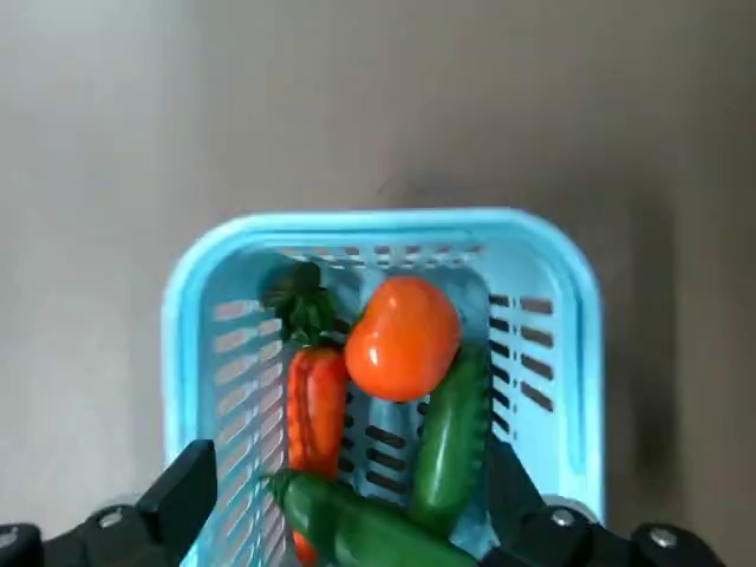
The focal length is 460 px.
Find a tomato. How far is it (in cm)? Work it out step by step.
Pixel: (403, 339)
Edge pixels: (374, 396), (435, 287)
Size in pixels = √((435 − 374)² + (396 − 287)²) = 125 px
Real size ≈ 7.9 cm
Depth = focal length × real size / size in pixels = 460 × 7.9 / 125 = 29.1 cm
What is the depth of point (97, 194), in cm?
35.9
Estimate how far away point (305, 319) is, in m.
0.34
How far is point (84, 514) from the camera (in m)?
0.36
